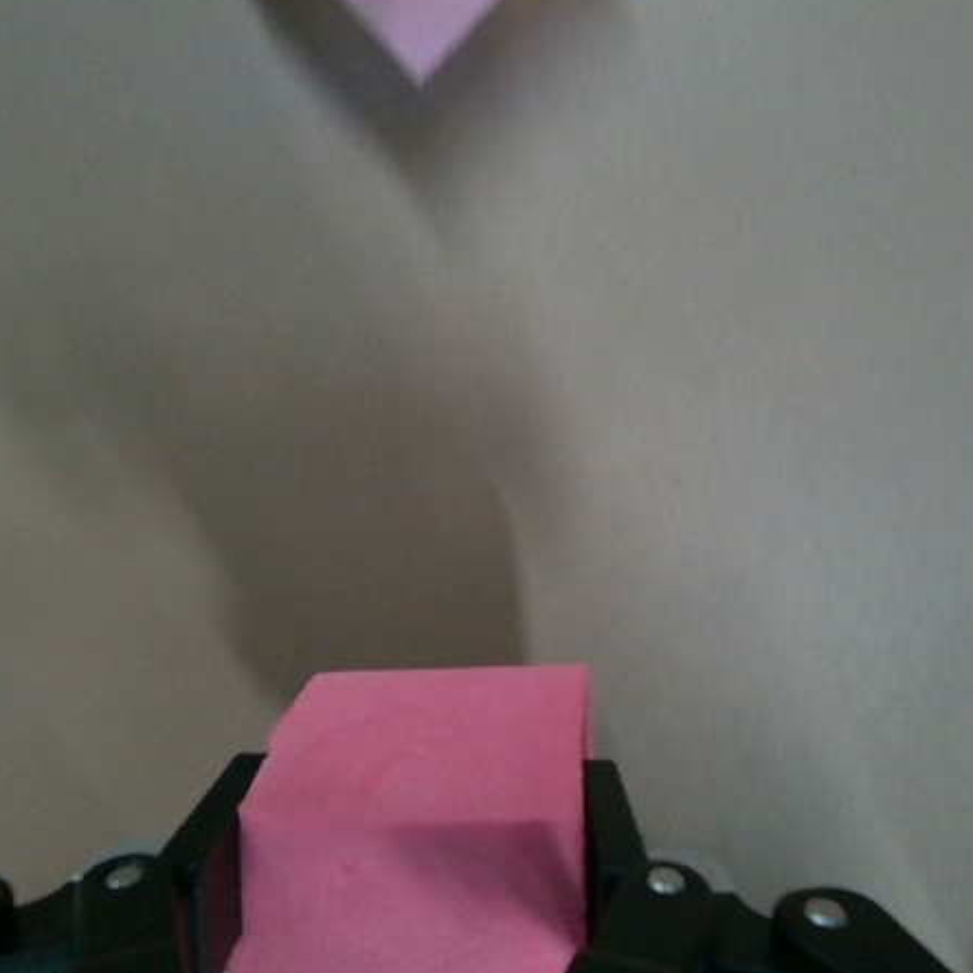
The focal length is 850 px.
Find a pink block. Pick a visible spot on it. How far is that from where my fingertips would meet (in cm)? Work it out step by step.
Where the fingertips would meet: pixel (423, 827), depth ≈ 16.4 cm
Pink block: pixel (414, 879), depth ≈ 12.7 cm
Ahead = object depth − fingertip depth = 12.7 − 16.4 = -3.7 cm
Right of the fingertips ≈ 0.1 cm
Down from the fingertips ≈ -0.6 cm
Distance = √(ahead² + right² + down²) = √((-3.7)² + 0.1² + (-0.6)²) = 3.7 cm
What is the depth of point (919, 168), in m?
0.19
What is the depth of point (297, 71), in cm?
20.2
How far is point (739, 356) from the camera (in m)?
0.21
